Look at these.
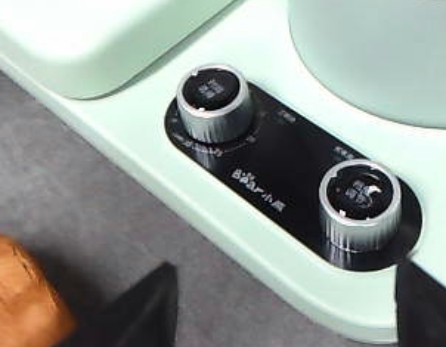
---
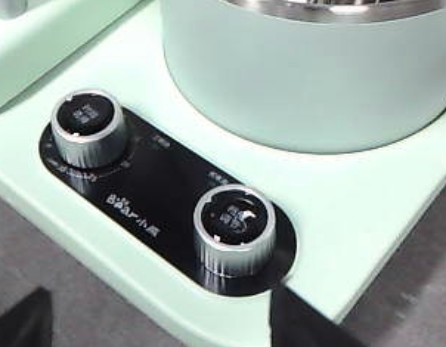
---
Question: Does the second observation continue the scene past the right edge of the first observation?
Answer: yes

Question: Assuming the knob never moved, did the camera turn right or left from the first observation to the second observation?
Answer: right

